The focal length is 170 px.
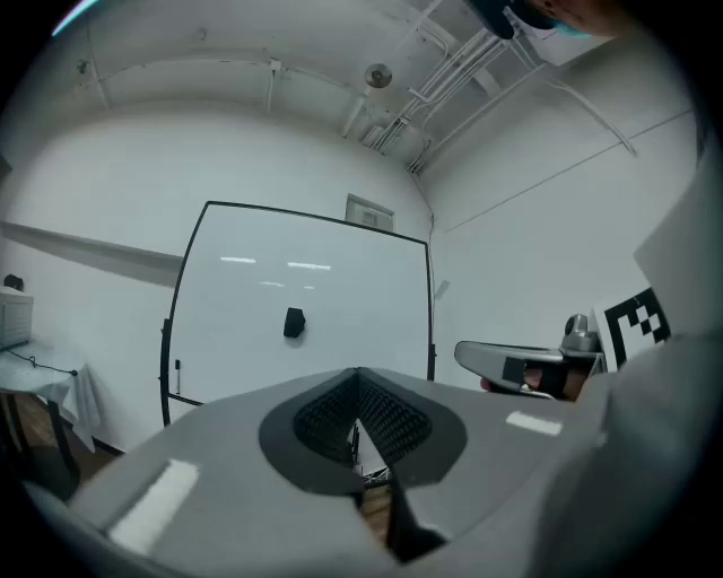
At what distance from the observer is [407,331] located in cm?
80.2

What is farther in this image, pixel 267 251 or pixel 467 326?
pixel 467 326

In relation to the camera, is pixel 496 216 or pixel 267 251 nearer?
pixel 267 251

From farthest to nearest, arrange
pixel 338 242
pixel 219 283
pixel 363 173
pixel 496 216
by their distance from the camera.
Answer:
pixel 363 173
pixel 496 216
pixel 338 242
pixel 219 283

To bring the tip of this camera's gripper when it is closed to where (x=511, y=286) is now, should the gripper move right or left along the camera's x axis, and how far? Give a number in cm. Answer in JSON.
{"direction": "right", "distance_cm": 106.1}

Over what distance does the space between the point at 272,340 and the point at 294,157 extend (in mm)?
1346

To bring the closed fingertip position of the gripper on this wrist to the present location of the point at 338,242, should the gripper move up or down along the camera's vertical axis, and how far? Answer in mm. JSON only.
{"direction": "up", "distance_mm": 267}

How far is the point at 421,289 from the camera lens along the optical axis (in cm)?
88.4

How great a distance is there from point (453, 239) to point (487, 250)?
348 millimetres

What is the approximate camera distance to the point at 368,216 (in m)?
1.371

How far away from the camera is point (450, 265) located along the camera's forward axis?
56.80 inches

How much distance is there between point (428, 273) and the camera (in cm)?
92.5

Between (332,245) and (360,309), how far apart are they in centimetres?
32.6

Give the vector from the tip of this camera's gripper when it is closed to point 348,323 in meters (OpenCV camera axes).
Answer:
(-0.059, 0.104, 0.611)

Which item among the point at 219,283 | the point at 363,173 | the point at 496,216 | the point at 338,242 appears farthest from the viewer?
the point at 363,173

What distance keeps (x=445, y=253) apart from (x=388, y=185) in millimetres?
873

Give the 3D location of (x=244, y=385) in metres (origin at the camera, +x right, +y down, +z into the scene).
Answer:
(-0.451, 0.386, 0.536)

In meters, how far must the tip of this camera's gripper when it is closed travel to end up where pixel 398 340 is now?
0.716

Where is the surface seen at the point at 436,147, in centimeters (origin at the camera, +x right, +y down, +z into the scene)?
(86.1, -158.0, 151.2)

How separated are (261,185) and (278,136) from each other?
2.030 ft

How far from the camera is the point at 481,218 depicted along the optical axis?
1.232 metres

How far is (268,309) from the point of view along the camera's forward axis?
63.0 cm

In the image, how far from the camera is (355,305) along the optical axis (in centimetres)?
75.0

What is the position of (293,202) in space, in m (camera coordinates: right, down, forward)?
(-0.450, -0.568, 1.035)

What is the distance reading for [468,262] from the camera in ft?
4.263

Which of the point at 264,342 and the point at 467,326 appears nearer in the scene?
the point at 264,342

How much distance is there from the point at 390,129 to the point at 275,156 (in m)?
1.209
